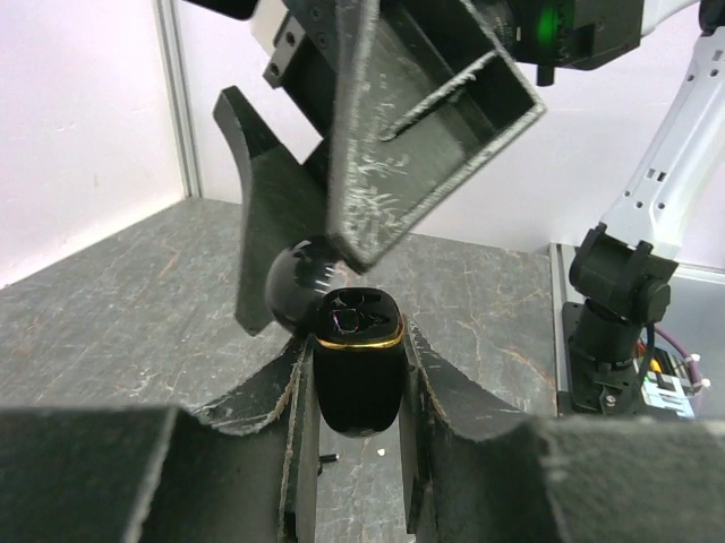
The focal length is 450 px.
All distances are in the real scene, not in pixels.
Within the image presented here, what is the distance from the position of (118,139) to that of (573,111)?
74.7cm

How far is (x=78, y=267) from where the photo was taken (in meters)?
0.64

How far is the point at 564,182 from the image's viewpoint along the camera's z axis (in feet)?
2.37

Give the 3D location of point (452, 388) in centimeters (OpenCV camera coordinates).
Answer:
(1.7, 2.3, 9.0)

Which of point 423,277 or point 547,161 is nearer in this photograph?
point 423,277

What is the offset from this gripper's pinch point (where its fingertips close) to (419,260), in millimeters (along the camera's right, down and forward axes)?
(81, -39, 553)

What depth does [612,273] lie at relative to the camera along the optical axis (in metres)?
0.43

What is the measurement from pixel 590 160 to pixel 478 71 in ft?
2.15

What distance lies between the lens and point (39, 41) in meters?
0.60

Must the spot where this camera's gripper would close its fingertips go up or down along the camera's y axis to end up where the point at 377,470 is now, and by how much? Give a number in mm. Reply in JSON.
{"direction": "down", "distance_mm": 147}

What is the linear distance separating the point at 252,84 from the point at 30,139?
358 millimetres

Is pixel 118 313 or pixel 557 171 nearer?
pixel 118 313

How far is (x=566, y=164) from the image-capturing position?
0.71m

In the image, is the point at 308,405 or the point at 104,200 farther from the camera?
the point at 104,200

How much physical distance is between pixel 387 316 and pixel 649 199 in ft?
1.25

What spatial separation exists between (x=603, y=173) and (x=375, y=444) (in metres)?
0.57

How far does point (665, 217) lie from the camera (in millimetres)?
398

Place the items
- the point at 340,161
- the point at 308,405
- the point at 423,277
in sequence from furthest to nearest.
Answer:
the point at 423,277
the point at 340,161
the point at 308,405

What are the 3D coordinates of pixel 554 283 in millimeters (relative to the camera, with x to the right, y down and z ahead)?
(274, 15, 654)

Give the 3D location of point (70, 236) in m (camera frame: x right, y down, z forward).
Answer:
(-0.478, -0.058, 0.705)

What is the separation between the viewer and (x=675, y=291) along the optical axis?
652 millimetres

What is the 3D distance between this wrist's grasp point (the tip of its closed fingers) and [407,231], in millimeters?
45

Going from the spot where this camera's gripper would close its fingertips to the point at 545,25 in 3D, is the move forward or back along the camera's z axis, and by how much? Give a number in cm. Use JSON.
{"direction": "forward", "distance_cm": 8.5}

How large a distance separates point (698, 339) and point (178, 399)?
611 mm

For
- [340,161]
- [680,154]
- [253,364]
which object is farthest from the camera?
[253,364]

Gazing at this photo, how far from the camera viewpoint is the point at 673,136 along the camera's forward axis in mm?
390

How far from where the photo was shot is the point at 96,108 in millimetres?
706
